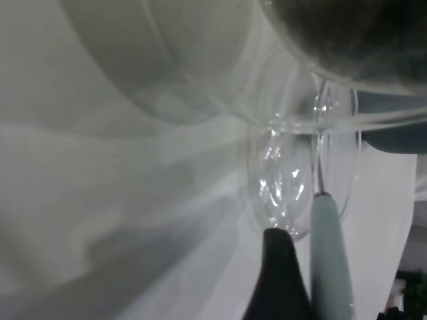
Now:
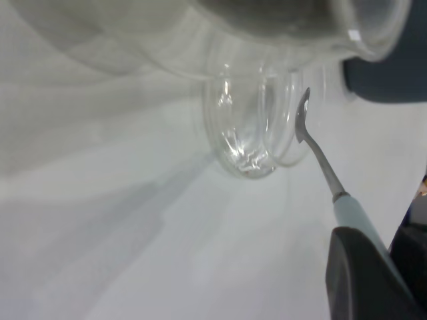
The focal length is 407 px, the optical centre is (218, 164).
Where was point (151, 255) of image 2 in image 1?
out of view
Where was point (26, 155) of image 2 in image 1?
[74, 215]
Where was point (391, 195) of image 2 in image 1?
[390, 245]
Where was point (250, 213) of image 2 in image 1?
hidden
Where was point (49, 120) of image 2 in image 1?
[101, 172]
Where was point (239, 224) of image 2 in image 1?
hidden
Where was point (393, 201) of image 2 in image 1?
[391, 251]
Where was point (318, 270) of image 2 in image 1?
out of view
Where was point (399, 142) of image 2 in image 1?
[395, 190]
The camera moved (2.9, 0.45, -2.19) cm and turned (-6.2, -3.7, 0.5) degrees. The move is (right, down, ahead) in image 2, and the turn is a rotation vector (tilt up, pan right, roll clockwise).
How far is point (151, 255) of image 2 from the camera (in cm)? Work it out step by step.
Same point in image 1: out of view, so can't triangulate
Estimated depth ~ 17.2 cm
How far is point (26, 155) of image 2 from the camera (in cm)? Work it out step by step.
Same point in image 1: (74, 215)
Lens distortion: small
With the camera's turn undone = (74, 215) rotated by (6.2, 3.7, -0.5) degrees = (104, 171)
Shift in x = 104 - 26 = 78 px
Pixels from centre = 104 - 218 = -114 px
Depth = (focal length * move right - pixels from centre * move ahead) / shift = (407 * 2.9 - (-114) * (-2.19)) / 78 = (1180.3 - 249.66) / 78 = 930.64 / 78 = 11.9 cm
